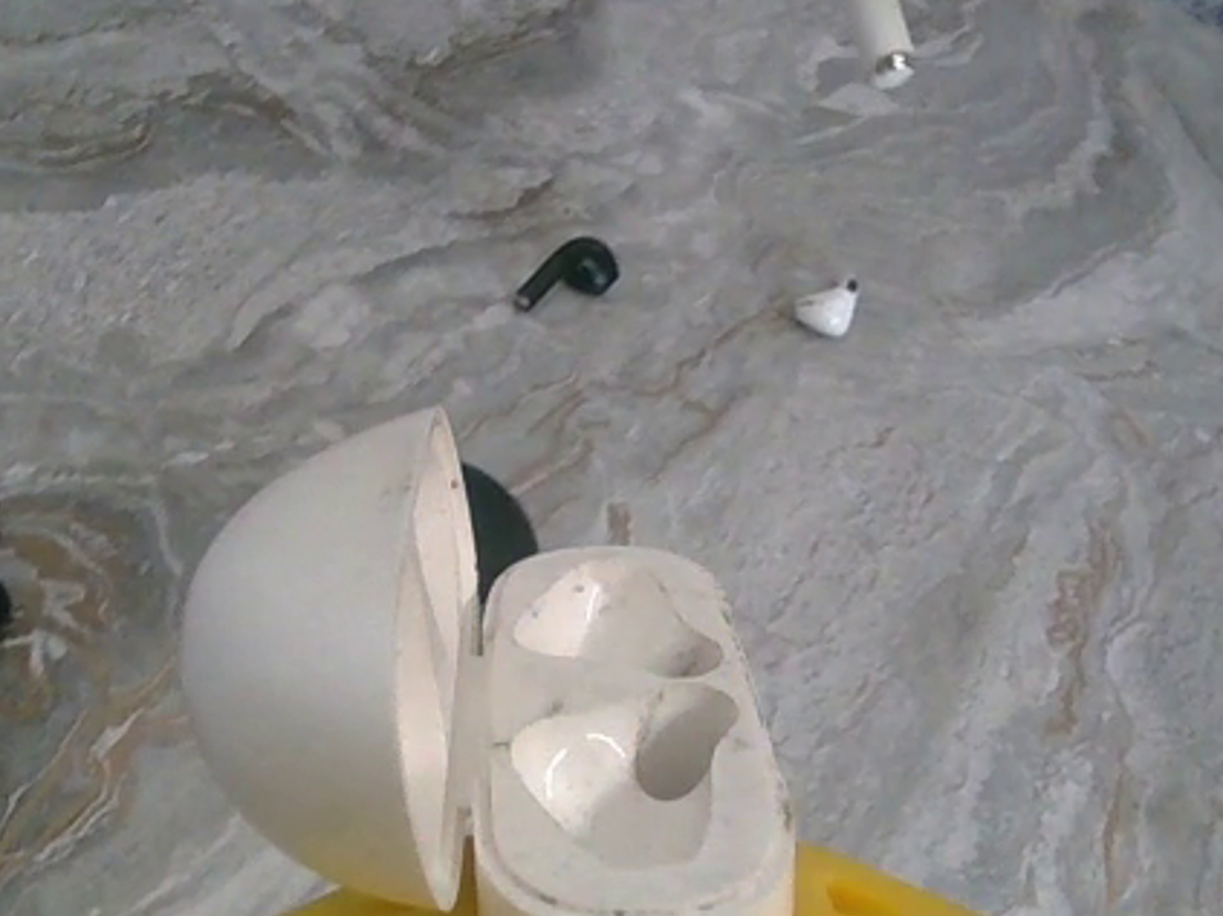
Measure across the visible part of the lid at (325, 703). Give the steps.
Real span ≈ 2.8 cm
Edge pixels: (318, 871), (336, 447)
Span in pixels = √((336 - 318)² + (871 - 447)²) = 424 px
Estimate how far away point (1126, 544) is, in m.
0.316
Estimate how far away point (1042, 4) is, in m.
0.519
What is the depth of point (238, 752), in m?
0.065
